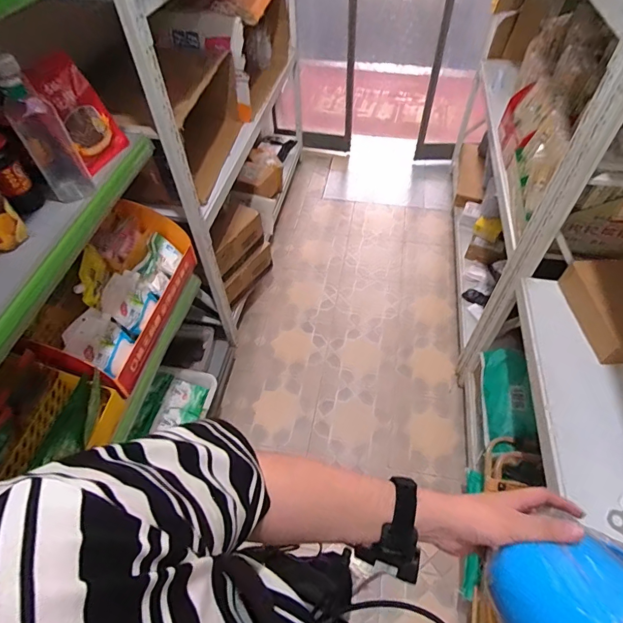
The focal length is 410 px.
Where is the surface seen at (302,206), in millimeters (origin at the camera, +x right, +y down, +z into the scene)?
(-45, -549, 2120)

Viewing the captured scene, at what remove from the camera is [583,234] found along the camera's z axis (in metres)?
1.042

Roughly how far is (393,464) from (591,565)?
107.6 cm

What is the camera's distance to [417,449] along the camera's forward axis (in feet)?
4.630

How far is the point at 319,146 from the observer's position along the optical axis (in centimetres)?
238.6

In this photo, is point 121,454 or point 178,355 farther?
point 178,355

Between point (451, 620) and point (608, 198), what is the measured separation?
1.186 meters

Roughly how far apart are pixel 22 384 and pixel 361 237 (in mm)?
1548

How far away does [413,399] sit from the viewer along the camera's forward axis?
1522 millimetres

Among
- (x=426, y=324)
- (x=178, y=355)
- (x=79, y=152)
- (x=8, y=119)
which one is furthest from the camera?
(x=426, y=324)

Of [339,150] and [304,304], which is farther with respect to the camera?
[339,150]

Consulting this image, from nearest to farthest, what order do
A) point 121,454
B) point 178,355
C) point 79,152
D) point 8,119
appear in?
point 121,454 → point 8,119 → point 79,152 → point 178,355

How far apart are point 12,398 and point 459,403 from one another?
4.305 feet

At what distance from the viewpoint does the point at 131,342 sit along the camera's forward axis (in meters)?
1.030

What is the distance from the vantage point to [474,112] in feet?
6.677

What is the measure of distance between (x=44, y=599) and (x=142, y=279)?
1.022 m

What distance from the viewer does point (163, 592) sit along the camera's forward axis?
20.0 cm

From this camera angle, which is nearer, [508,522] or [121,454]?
[121,454]

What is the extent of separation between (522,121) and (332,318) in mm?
999

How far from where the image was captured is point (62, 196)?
2.533 feet

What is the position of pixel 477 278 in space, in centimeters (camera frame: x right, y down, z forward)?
(69.5, -13.9, 168.4)

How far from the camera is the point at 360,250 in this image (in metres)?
1.973

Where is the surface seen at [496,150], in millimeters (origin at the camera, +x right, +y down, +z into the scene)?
(670, -585, 1450)
